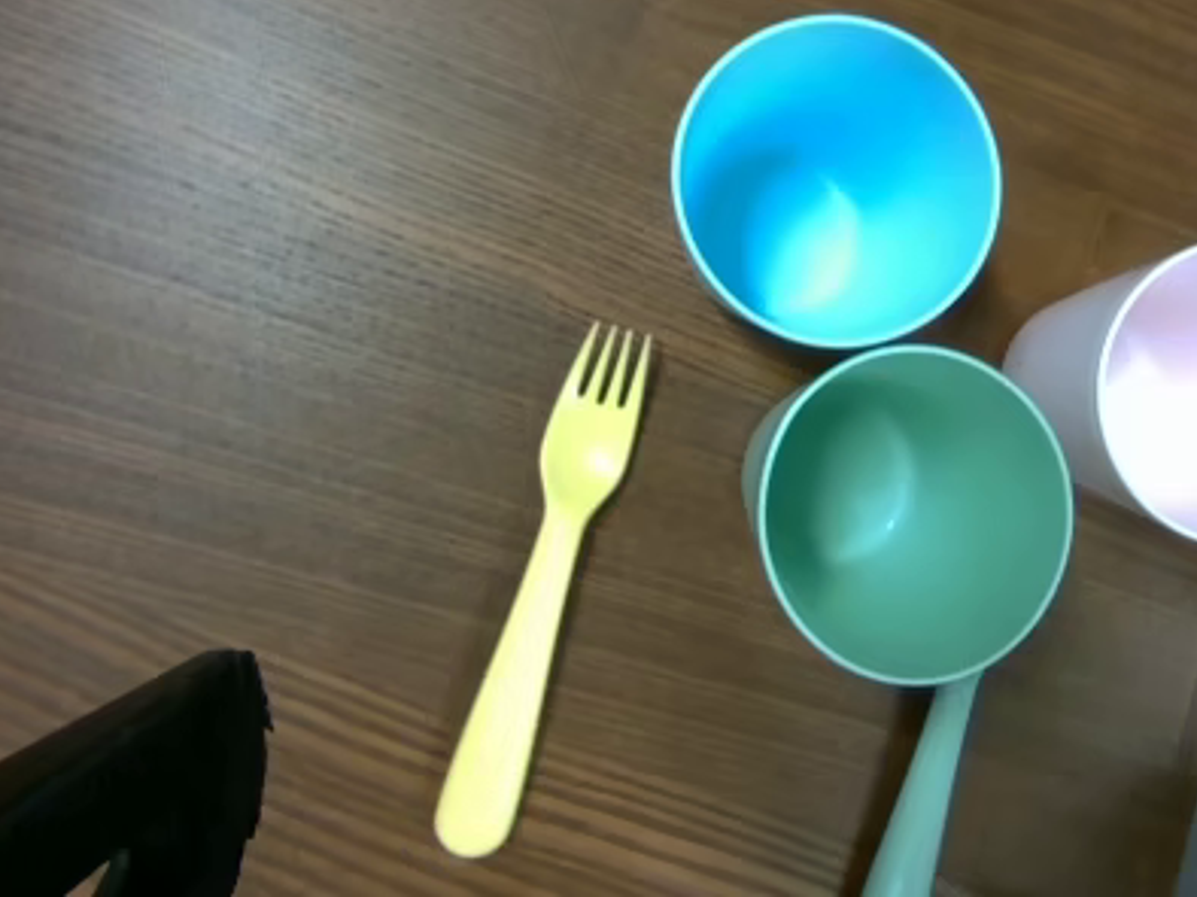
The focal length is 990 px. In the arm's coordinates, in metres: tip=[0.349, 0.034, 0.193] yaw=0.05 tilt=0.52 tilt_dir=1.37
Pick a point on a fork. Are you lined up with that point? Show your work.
Fork: pixel (596, 412)
Where the gripper would land: (642, 491)
Offset right in the picture ≈ -0.014 m
Offset up in the picture ≈ 0.025 m
Picture right, in the arm's axes = (cos(yaw), sin(yaw)) = (cos(0.05), sin(0.05)) = (0.999, 0.050)
Picture up, in the arm's axes = (-sin(yaw), cos(yaw)) = (-0.050, 0.999)
Move = offset right · picture right + offset up · picture up = -0.014 · (0.999, 0.050) + 0.025 · (-0.050, 0.999) = (-0.015, 0.024) m
Goal = tip + move = (0.349, 0.034) + (-0.015, 0.024) = (0.334, 0.058) m
Distance to move = √((-0.015)² + 0.024²) = 0.028 m
Lined up (within 0.02 m)? 0.028 ≥ 0.02, so no
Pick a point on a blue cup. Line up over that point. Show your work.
Blue cup: pixel (840, 183)
Where the gripper would land: (642, 491)
Offset right in the picture ≈ 0.059 m
Offset up in the picture ≈ 0.095 m
Picture right, in the arm's axes = (cos(yaw), sin(yaw)) = (cos(0.05), sin(0.05)) = (0.999, 0.050)
Picture up, in the arm's axes = (-sin(yaw), cos(yaw)) = (-0.050, 0.999)
Move = offset right · picture right + offset up · picture up = 0.059 · (0.999, 0.050) + 0.095 · (-0.050, 0.999) = (0.054, 0.098) m
Goal = tip + move = (0.349, 0.034) + (0.054, 0.098) = (0.403, 0.132) m
Distance to move = √(0.054² + 0.098²) = 0.112 m
Lined up to begin with (within 0.02 m)? 0.112 ≥ 0.02, so no
